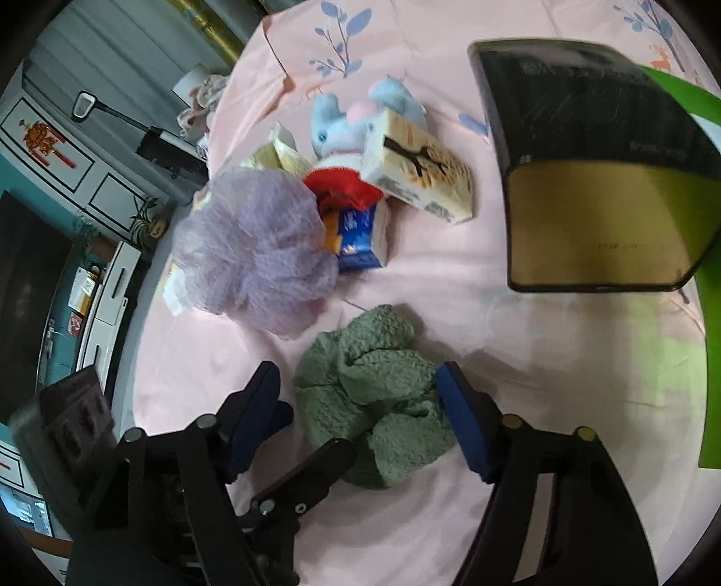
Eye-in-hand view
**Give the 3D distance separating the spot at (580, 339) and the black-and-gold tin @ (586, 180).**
8.7 cm.

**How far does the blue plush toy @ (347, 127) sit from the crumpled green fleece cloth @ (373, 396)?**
17.6 cm.

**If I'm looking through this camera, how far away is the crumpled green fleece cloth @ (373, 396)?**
12.2 cm.

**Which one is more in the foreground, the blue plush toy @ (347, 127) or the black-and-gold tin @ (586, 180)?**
The black-and-gold tin.

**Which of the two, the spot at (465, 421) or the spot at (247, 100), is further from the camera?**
The spot at (247, 100).

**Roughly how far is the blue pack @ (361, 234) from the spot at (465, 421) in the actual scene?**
12.6 cm.

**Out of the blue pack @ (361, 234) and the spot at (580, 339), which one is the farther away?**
The blue pack @ (361, 234).

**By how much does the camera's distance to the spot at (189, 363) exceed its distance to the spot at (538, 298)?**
11.9 cm.

